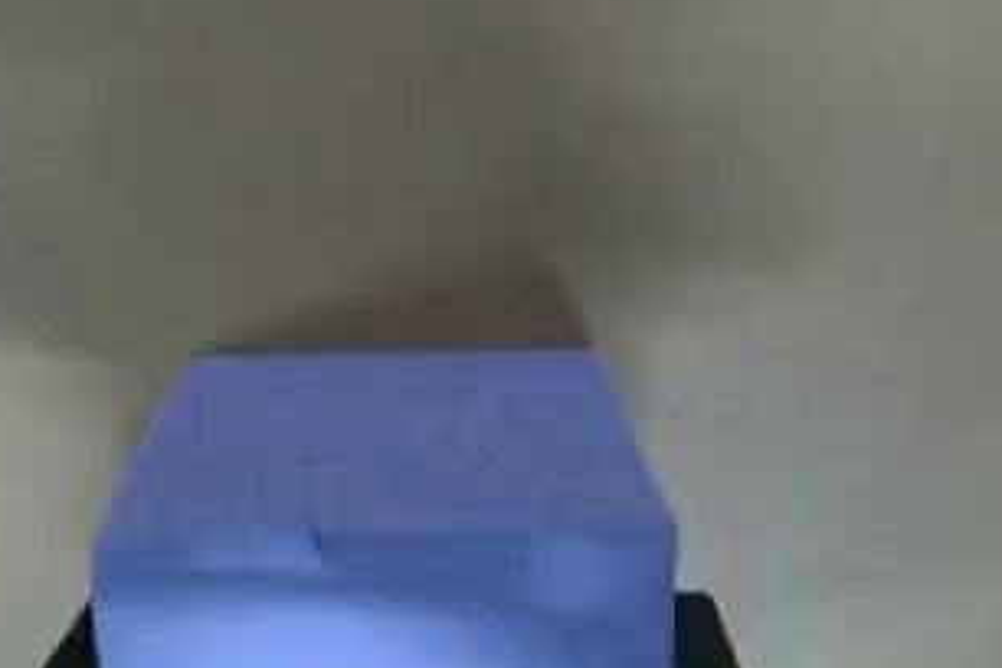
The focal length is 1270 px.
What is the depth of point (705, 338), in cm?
18.5
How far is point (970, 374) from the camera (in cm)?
18.8
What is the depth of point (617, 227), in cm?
18.2
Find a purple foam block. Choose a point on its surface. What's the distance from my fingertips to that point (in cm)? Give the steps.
Where the fingertips would meet: at (413, 633), depth ≈ 15.6 cm
Purple foam block: at (388, 574), depth ≈ 12.1 cm
Ahead = object depth - fingertip depth = 12.1 - 15.6 = -3.5 cm
Right of the fingertips ≈ 0.0 cm
Down from the fingertips ≈ -1.8 cm
Straight-line distance = sqrt(ahead^2 + right^2 + down^2) = sqrt((-3.5)^2 + 0.0^2 + (-1.8)^2) = 3.9 cm
